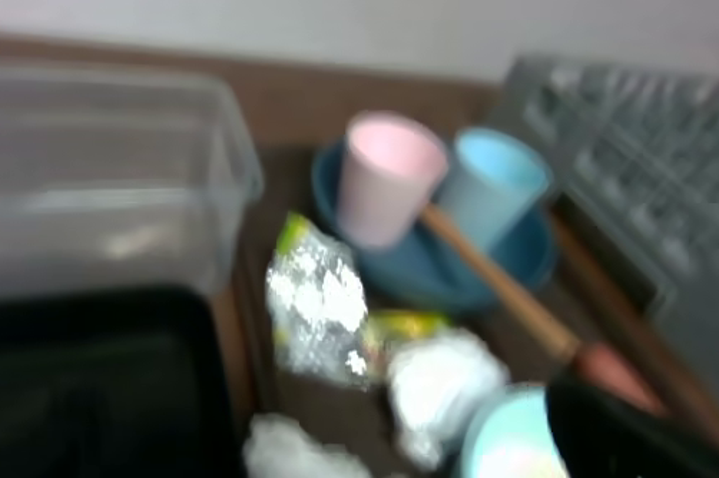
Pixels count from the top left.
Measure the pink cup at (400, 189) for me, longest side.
4.1 inches
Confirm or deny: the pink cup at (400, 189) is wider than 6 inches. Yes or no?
no
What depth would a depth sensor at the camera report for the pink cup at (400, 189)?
12.7 inches
